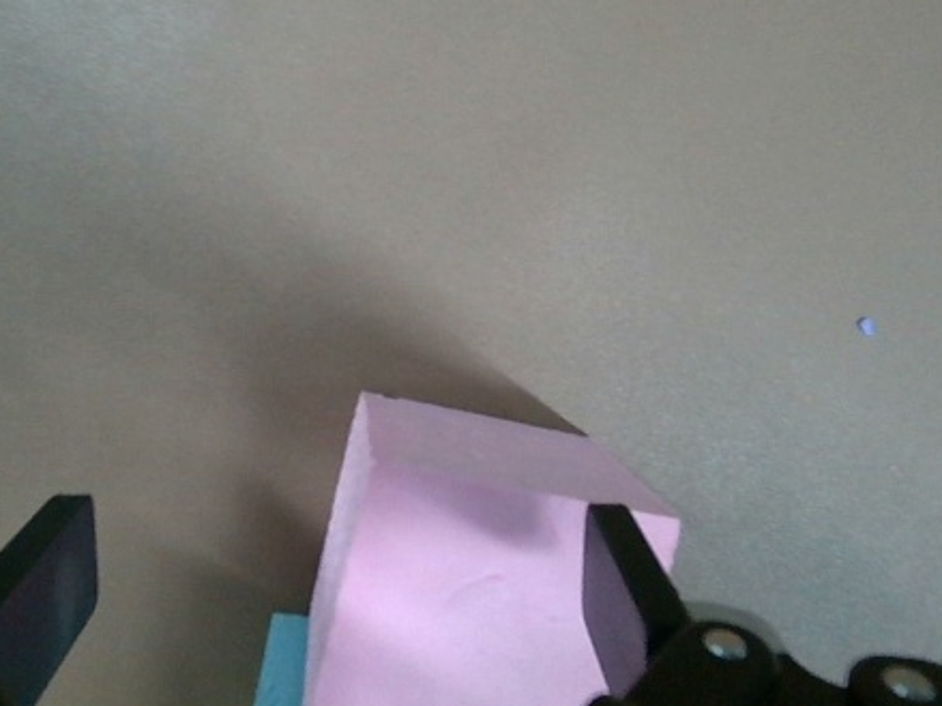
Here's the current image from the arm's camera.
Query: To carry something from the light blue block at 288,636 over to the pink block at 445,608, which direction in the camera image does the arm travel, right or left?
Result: right
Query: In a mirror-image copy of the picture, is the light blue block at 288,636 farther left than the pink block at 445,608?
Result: no
